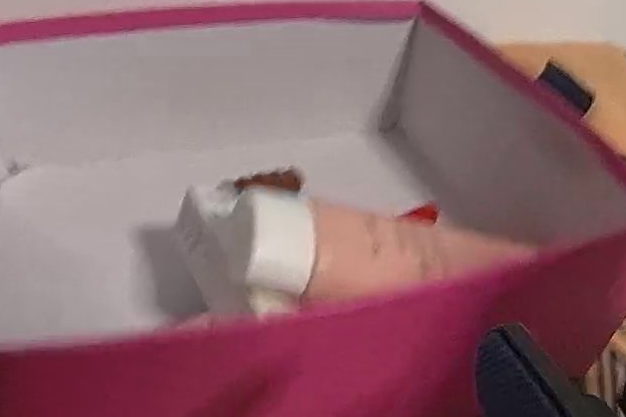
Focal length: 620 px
(1) How far away from the viewer does the magenta cardboard box at x=80, y=127 sit (meters)? Digits only.
Solution: 0.383
(2) How wide do my fingers need to spread to hold the white cap at x=270, y=250 (meters)? Digits only.
Solution: 0.033
(3) What's the z-distance of the white cap at x=270, y=250 from the camera (meters)? Digits only.
Solution: 0.213
